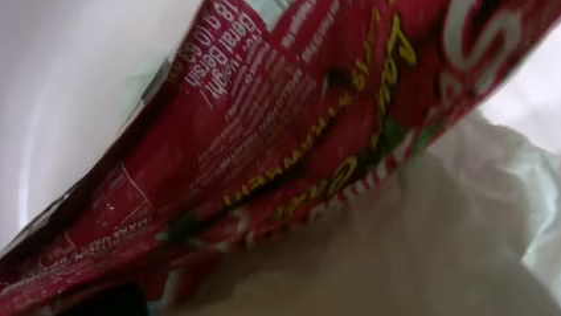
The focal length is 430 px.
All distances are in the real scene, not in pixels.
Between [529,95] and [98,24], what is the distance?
0.09 m

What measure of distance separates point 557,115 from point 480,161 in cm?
1.9

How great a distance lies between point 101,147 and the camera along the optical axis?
104 millimetres

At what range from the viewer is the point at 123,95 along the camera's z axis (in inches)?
4.01

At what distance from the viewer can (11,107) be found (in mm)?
101

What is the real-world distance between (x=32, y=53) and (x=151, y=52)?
2.4 centimetres

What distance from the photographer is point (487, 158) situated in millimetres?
84

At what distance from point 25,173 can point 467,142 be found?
9.8 cm

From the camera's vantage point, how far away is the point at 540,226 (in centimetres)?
8.0

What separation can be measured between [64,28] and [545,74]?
0.10 meters

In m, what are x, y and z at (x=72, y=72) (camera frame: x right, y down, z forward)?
(-0.045, -0.019, 0.100)

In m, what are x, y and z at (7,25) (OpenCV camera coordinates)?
(-0.055, -0.027, 0.095)

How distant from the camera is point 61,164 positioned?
0.344ft

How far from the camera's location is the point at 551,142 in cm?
8.5

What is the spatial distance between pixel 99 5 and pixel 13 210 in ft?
0.17

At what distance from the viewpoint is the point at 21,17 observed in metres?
0.10

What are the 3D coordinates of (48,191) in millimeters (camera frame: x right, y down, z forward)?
(-52, 8, 105)

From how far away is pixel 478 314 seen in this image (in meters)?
0.07
